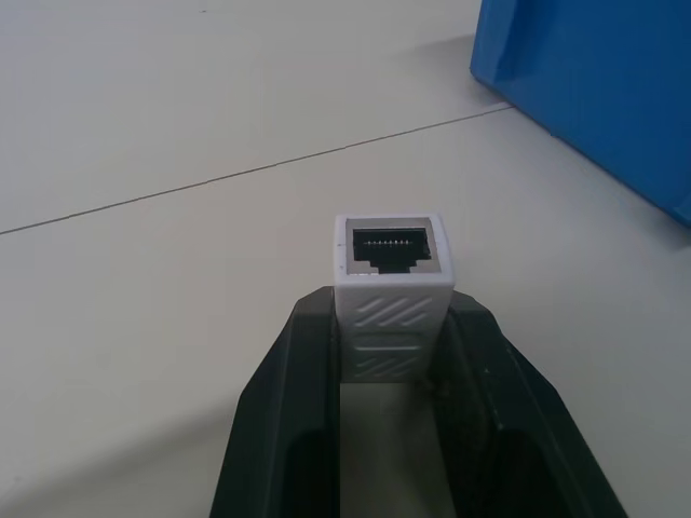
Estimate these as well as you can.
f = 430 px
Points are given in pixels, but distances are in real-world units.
Question: dist the point at (388, 220) to the point at (153, 442)?
Answer: Just about 6.7 centimeters.

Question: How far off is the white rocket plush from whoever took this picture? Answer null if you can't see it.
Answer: null

Question: does the white coupler exceed 9.6 centimeters in distance from the camera
Write 1 for yes and 0 for no. Answer null if you can't see it.
Answer: 0

Question: Please report the distance between the lens and the point at (355, 299).
Answer: Depth: 7.4 centimeters.

